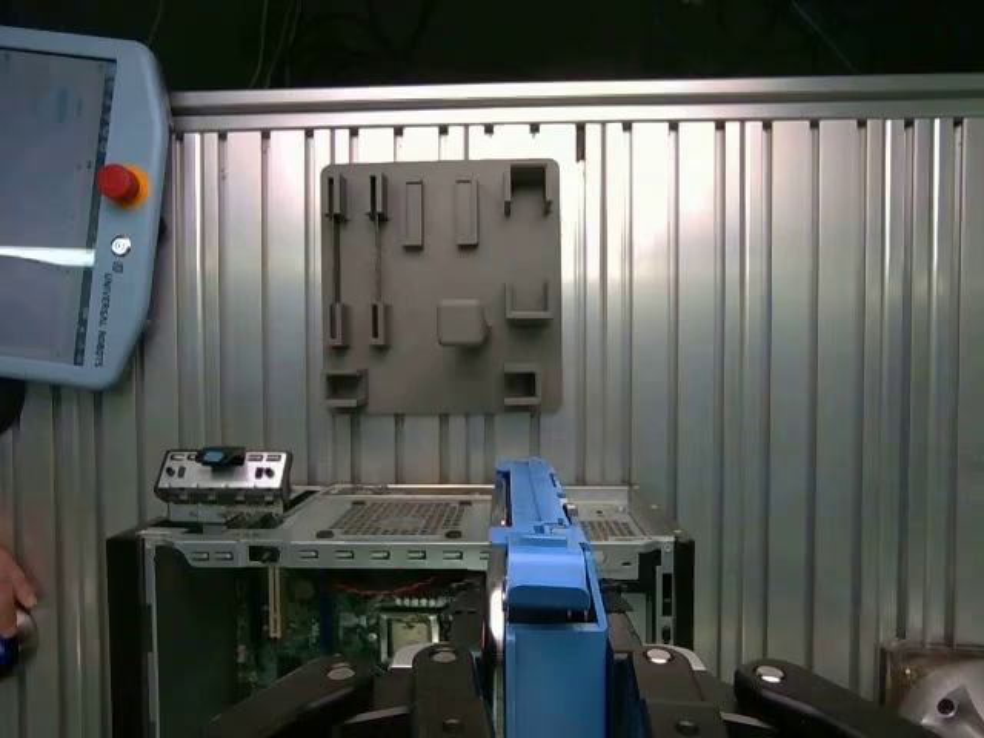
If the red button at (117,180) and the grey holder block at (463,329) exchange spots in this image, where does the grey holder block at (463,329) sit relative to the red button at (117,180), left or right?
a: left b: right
a

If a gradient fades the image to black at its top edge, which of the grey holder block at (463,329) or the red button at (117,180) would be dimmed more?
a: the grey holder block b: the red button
b

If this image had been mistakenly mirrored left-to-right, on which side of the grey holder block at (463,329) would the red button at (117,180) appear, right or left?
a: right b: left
a

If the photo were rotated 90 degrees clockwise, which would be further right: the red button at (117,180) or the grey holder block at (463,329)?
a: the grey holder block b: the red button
b

